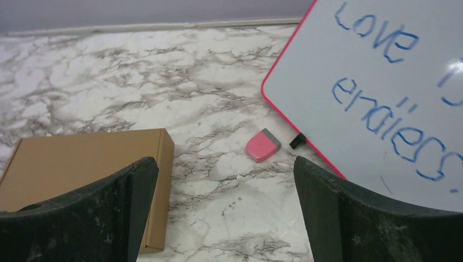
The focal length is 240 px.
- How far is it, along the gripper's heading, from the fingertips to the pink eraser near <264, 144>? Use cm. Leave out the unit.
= 16.5
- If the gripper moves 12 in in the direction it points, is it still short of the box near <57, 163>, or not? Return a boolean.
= False
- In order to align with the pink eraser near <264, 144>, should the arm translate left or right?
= right
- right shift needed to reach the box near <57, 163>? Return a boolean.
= False
